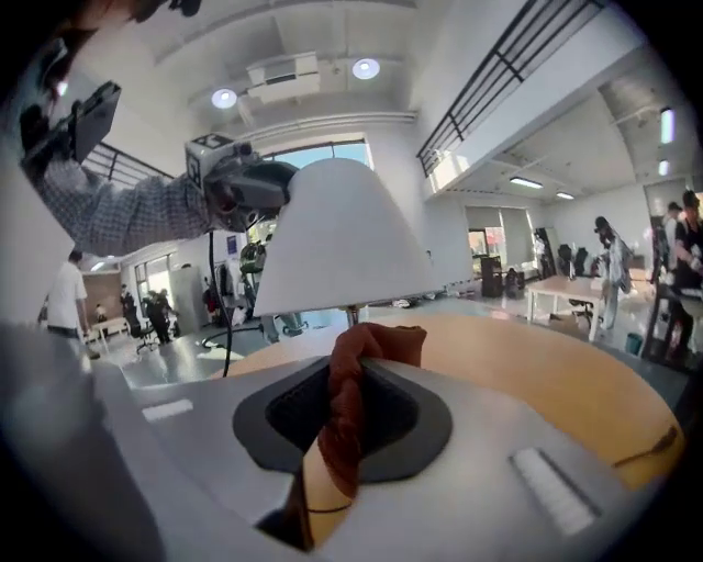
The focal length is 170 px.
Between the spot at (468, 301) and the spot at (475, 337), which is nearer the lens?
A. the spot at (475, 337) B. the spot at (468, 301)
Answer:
A
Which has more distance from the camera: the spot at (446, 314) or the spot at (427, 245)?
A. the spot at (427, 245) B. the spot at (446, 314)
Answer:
A
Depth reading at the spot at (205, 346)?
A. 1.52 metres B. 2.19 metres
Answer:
B
